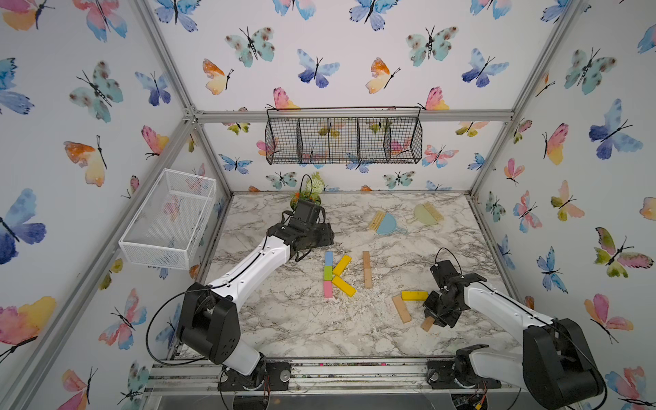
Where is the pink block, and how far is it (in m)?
(327, 286), 0.931 m
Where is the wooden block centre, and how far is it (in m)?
(404, 313), 0.867 m
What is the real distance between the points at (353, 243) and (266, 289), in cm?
38.0
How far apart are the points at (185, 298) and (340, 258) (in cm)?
62.6
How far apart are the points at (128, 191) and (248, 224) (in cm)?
46.2
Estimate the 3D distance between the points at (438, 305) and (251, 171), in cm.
93.8
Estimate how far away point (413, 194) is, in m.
1.24
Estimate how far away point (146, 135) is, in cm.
77.2
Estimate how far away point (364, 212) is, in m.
1.16
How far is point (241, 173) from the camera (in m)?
1.19
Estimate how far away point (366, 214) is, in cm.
115.9
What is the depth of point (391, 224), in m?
1.11
